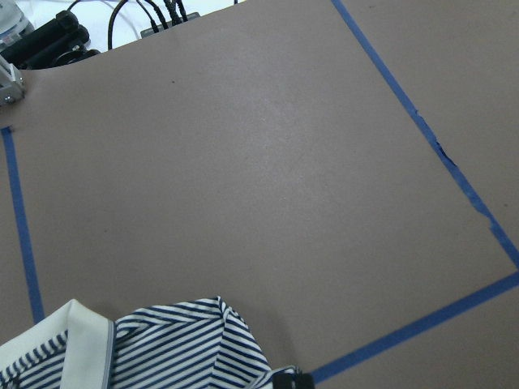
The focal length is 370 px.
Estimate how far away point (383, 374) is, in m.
0.292
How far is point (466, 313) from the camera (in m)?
0.305
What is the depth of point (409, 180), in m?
0.354
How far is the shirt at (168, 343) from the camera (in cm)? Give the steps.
True span ≈ 20.9 cm
Opposite edges: (6, 343), (256, 343)
Apparent span = 256 - 6 = 250 px
Distance = focal length · true span / apparent span = 370 · 20.9 / 250 = 30.9 cm
